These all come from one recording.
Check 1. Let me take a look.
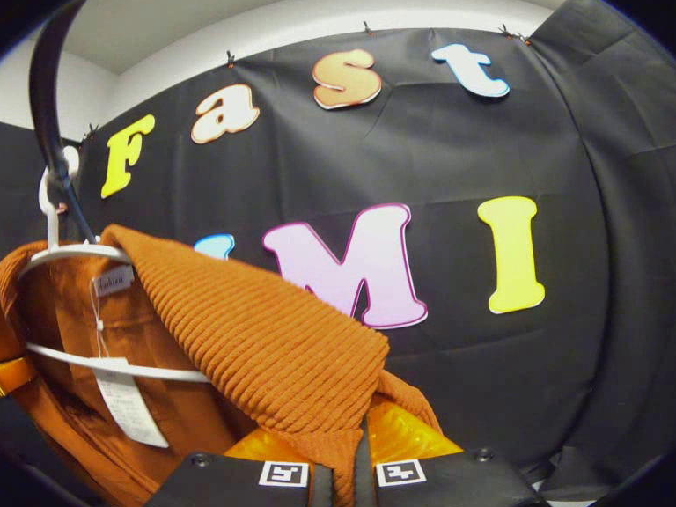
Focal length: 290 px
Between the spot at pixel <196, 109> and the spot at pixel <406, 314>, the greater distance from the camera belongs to the spot at pixel <196, 109>.
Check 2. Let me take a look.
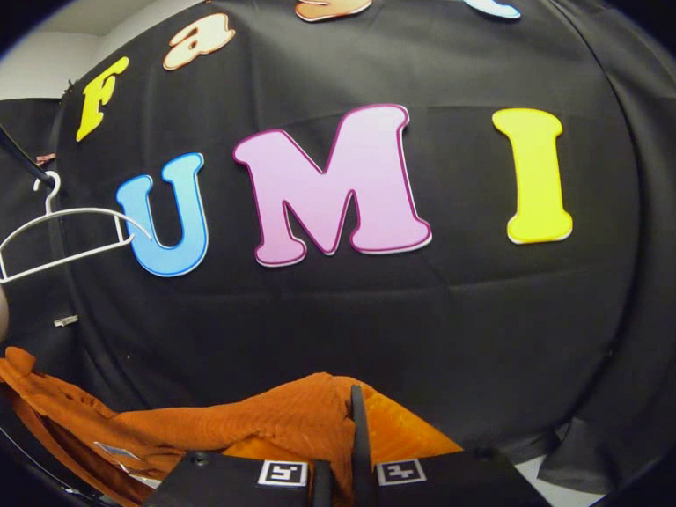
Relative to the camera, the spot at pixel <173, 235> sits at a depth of 57.4 cm.
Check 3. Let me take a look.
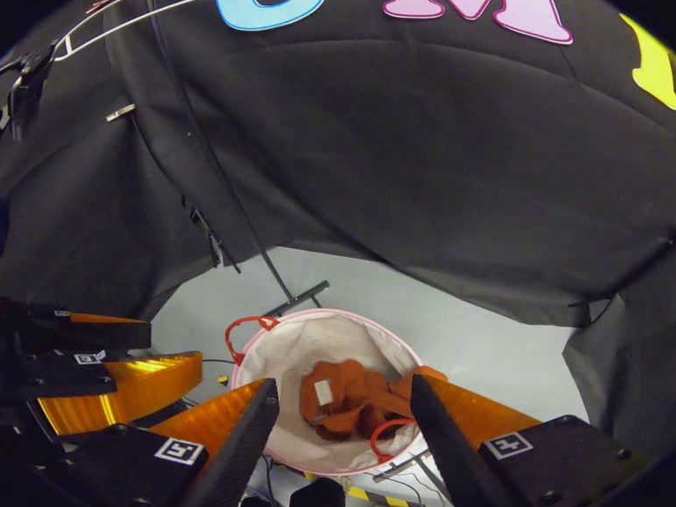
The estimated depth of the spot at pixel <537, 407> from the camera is 67.0 cm.
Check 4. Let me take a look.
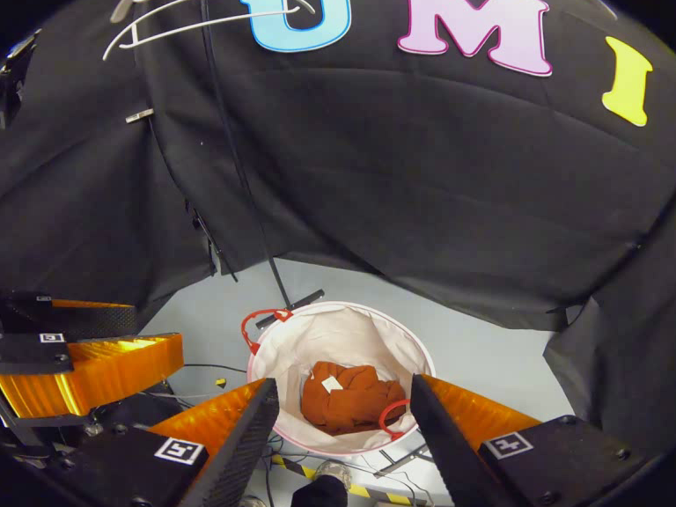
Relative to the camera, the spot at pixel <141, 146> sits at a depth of 75.3 cm.
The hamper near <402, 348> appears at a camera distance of 56.1 cm.
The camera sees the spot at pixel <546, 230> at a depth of 66.9 cm.
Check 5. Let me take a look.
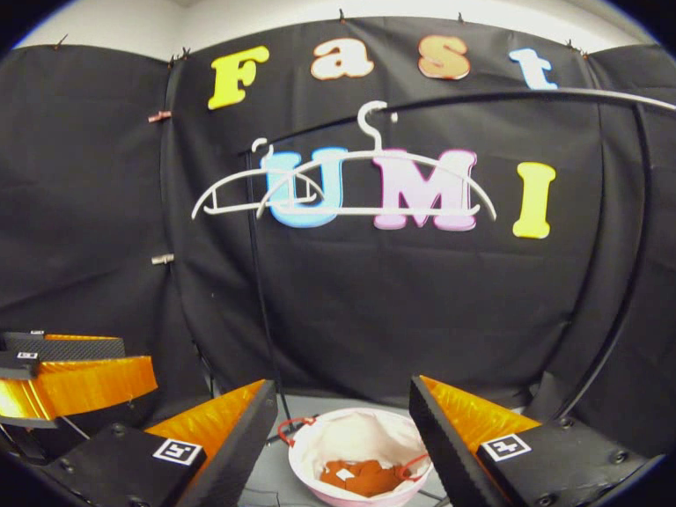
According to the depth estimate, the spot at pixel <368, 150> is 87.8 cm from the camera.
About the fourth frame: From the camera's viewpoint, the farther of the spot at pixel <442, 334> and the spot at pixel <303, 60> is the spot at pixel <442, 334>.
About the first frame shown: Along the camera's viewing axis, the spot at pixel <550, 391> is 50.5 cm out.
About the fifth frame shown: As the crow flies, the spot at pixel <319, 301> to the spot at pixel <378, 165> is 61.4 cm.
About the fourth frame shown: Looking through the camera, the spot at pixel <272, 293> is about 117.5 cm away.
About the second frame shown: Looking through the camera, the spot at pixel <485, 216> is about 43.4 cm away.
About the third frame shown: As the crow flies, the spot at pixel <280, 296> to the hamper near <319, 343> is 47.2 cm.
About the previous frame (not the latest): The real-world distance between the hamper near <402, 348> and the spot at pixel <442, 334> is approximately 55.6 cm.
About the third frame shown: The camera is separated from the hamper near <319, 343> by 66.6 cm.
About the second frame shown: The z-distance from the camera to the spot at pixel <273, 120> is 47.5 cm.
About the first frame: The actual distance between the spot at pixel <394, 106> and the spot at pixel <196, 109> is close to 62.3 cm.
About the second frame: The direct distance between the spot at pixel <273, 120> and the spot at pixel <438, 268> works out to 44.2 cm.
